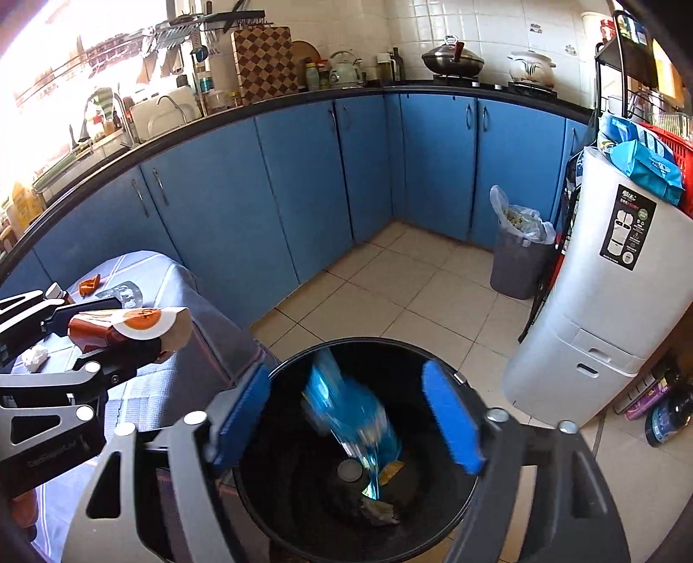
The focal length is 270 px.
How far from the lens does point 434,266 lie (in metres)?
1.176

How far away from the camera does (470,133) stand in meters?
0.877

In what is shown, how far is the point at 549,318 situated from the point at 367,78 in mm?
1536

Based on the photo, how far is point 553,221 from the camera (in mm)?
829

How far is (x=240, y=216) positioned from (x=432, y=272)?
0.828 metres

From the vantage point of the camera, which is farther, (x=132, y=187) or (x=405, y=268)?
(x=405, y=268)

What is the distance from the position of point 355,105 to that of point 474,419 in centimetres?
118.7

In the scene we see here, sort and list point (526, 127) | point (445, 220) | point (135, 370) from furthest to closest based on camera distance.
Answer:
point (445, 220) → point (526, 127) → point (135, 370)

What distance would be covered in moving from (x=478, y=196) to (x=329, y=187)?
668 mm

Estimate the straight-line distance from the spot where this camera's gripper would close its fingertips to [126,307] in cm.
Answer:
29.2

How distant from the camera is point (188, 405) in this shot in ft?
0.592

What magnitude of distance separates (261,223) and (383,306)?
554mm

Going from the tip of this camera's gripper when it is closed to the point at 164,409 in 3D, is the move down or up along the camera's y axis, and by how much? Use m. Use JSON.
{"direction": "down", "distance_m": 0.049}

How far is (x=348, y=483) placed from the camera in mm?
333

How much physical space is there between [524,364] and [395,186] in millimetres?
1084

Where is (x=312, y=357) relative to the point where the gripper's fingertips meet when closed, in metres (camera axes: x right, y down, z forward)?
(-0.036, 0.028, 0.137)

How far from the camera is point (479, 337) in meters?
0.868

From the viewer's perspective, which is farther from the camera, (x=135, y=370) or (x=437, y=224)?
(x=437, y=224)

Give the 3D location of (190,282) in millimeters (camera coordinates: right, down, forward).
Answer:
(-201, -16, 302)

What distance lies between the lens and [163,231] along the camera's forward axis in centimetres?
59.6

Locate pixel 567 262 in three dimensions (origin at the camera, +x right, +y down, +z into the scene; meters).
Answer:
(0.475, -0.070, 0.423)

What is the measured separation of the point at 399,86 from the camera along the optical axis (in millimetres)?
928

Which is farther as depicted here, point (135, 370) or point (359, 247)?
point (359, 247)

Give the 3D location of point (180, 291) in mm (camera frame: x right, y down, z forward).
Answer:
(-183, -4, 255)

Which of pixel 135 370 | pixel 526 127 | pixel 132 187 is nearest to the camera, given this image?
pixel 135 370

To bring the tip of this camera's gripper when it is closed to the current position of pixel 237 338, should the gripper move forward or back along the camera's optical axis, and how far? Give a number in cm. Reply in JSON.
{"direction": "forward", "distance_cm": 17.5}

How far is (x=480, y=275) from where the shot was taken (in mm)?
1097
